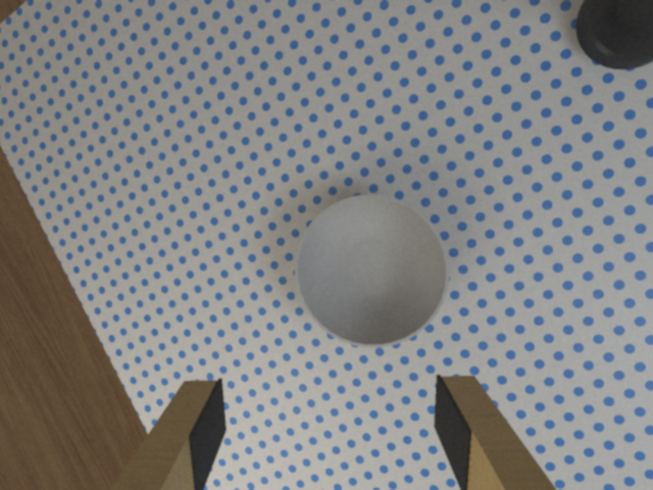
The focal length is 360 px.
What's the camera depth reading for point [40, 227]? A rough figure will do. 153 centimeters
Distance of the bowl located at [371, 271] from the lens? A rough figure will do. 40 centimeters
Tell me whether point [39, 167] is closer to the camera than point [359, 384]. no
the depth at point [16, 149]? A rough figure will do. 48 centimeters
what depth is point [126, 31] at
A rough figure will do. 44 centimeters
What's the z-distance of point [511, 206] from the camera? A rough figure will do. 37 centimeters
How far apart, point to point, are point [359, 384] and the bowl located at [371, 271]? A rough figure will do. 13 centimeters
